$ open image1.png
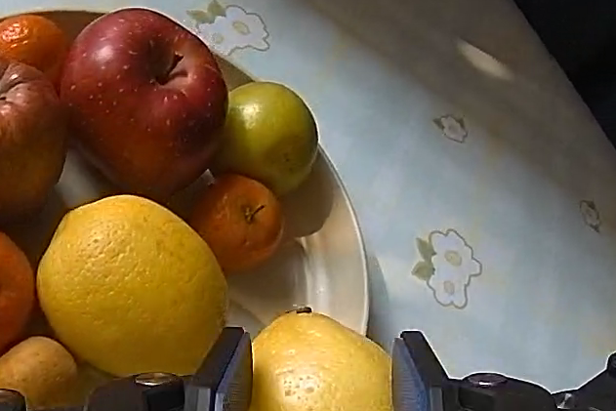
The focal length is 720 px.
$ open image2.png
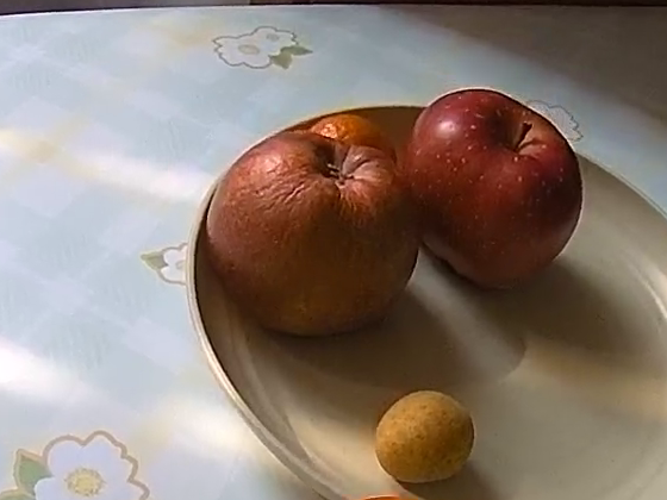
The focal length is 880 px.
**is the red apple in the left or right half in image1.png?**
Left

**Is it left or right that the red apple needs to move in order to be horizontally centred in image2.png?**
Left

